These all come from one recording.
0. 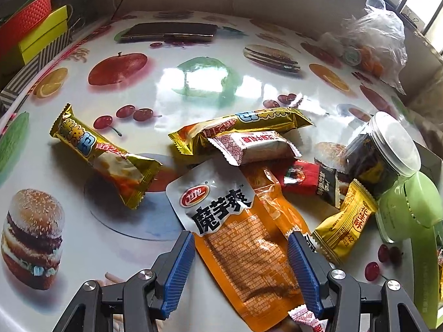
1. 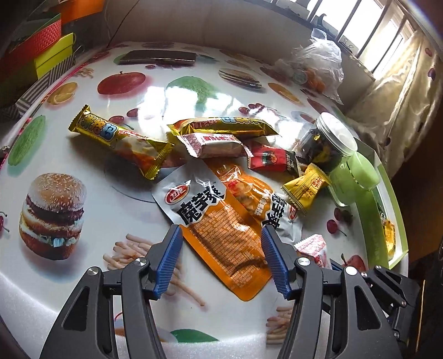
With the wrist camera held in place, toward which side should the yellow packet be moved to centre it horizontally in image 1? right
